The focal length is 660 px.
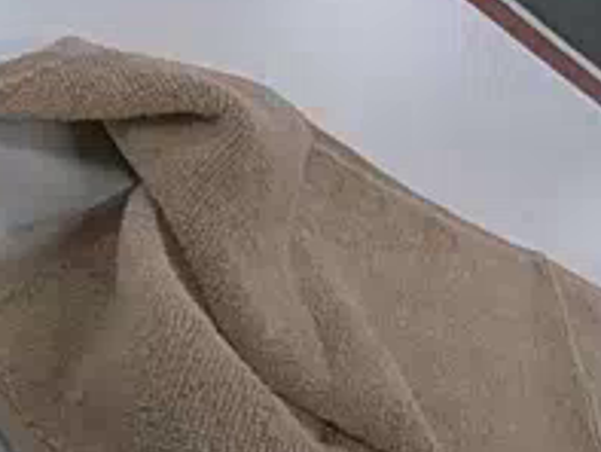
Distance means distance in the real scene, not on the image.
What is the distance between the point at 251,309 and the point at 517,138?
0.317m

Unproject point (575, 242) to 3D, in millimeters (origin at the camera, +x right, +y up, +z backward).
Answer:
(188, -13, -503)

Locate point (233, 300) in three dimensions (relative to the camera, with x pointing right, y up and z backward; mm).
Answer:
(-29, -32, -277)

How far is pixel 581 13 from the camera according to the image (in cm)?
366.8

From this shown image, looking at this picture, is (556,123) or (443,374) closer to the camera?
(443,374)

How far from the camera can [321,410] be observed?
11.40 inches

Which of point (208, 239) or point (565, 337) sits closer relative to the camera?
point (208, 239)

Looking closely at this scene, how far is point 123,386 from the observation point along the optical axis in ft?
0.755

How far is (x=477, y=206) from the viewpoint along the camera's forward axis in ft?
1.488

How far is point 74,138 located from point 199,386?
0.451 ft

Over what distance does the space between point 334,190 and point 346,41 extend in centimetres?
13.4

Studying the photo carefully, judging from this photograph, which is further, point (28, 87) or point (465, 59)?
point (465, 59)

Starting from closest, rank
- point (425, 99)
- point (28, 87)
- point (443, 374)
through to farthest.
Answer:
point (28, 87) → point (443, 374) → point (425, 99)

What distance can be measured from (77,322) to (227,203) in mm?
83

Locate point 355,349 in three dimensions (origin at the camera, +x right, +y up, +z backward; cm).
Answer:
(2.4, -5.7, -30.7)

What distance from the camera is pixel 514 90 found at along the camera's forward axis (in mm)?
557

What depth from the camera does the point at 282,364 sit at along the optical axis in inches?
11.06

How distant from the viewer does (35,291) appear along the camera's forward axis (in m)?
0.248

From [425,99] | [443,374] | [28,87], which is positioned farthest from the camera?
[425,99]

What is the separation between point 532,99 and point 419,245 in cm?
23.8

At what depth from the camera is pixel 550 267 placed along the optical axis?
447 mm

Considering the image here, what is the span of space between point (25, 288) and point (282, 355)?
0.110 metres

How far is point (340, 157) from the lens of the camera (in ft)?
1.252
